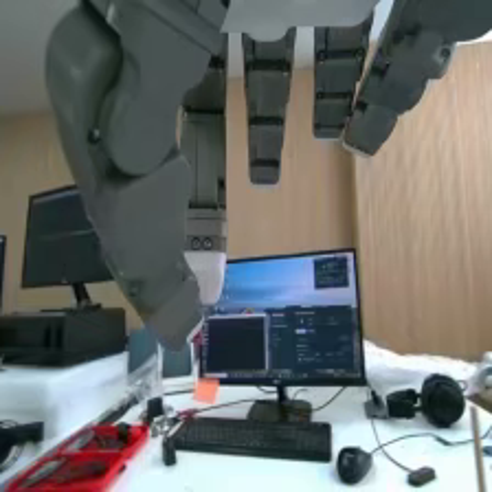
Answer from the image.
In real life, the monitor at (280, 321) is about 53.1 centimetres long.
